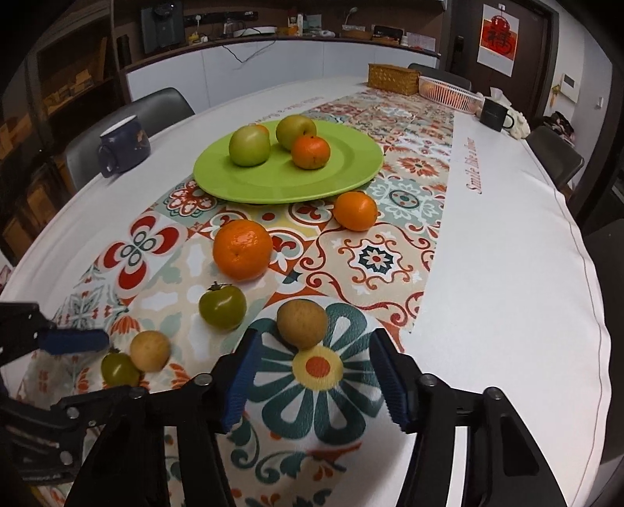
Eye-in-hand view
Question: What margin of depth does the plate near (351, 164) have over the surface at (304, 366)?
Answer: approx. 4 inches

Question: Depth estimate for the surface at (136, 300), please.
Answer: approx. 6 inches

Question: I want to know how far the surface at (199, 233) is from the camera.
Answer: approx. 8 inches

